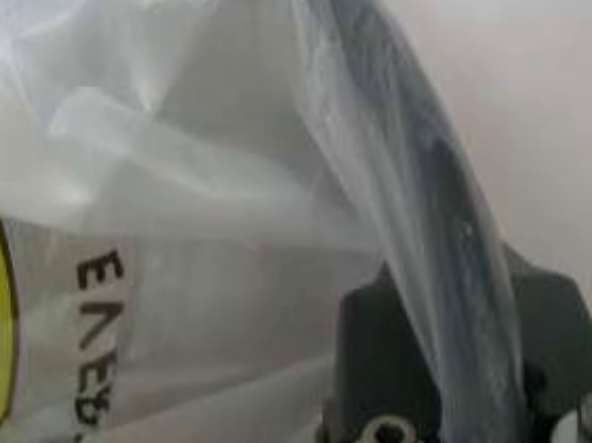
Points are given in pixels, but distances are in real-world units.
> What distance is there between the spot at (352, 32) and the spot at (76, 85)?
roughly 5.8 cm
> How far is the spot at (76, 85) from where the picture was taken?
roughly 13.6 cm
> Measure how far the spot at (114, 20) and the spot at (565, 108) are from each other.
roughly 35.7 cm
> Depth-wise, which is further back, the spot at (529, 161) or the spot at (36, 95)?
the spot at (529, 161)
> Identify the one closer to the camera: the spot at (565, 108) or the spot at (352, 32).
the spot at (352, 32)
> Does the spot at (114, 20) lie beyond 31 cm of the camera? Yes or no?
no
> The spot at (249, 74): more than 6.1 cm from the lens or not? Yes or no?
yes
